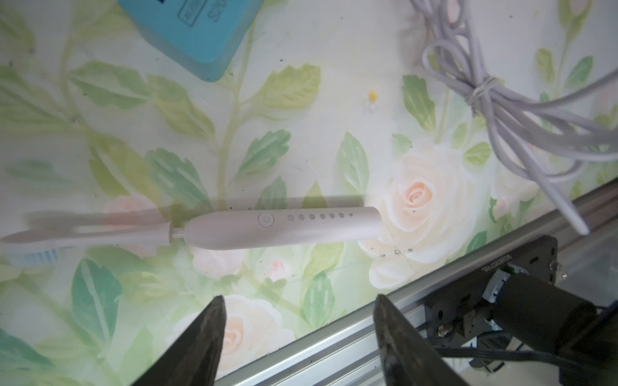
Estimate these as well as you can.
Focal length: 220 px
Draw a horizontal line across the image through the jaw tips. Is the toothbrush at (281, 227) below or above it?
above
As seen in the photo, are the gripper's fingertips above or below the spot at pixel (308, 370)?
above
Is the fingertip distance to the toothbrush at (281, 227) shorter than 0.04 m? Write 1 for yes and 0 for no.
0
